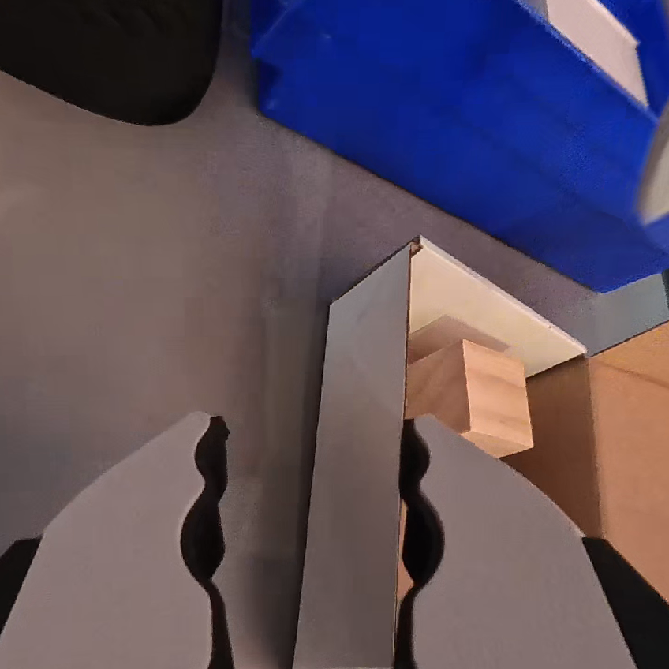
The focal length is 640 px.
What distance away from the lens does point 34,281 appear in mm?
201

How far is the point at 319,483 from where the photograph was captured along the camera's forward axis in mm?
225

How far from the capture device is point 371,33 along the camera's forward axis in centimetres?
25.8

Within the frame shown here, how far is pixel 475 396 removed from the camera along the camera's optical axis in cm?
24.7

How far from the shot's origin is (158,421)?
20.5 cm

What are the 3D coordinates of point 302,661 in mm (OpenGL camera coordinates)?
(-11, -107, -189)

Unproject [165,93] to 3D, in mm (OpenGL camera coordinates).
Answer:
(-62, 83, -253)

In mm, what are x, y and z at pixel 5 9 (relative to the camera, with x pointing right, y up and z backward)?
(-103, 97, -220)

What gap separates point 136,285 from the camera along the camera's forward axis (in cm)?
22.3

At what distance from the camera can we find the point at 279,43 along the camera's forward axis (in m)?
0.264

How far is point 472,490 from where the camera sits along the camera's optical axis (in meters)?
0.101

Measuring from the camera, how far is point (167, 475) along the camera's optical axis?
4.12 inches
